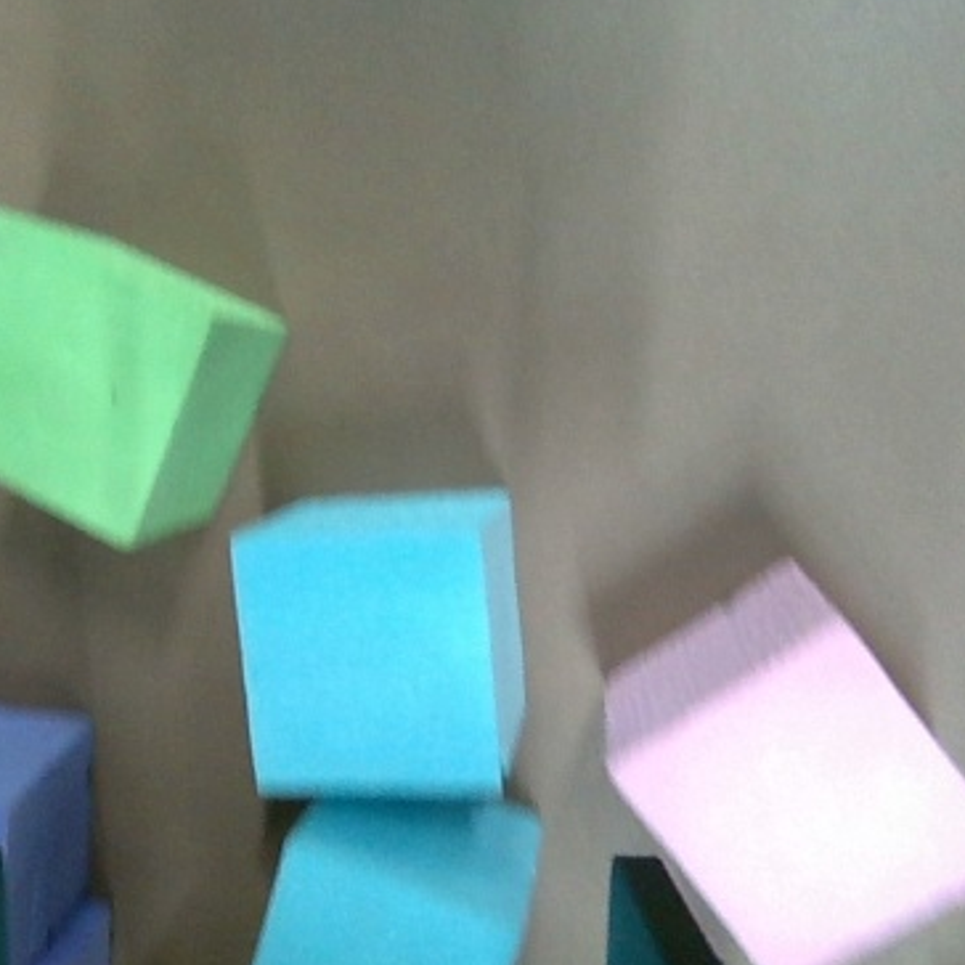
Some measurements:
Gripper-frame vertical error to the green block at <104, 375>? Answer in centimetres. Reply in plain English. The up/down move of the end effector in its own frame that lines it up with the green block at <104, 375> is 8.9cm up.
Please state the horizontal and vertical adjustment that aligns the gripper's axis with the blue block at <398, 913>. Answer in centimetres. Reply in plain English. In the gripper's frame, pointing the fingers straight at the blue block at <398, 913> calls for a shift of 1.6cm right and 3.7cm down.
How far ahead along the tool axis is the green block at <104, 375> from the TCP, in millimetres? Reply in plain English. The fingertips would draw even with the green block at <104, 375> after a forward move of 83mm.
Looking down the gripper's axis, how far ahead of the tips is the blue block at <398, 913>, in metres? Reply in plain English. The axial distance from the jaws to the blue block at <398, 913> is 0.074m.
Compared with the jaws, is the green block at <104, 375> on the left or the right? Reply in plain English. Relative to the end effector, the green block at <104, 375> falls on the left.
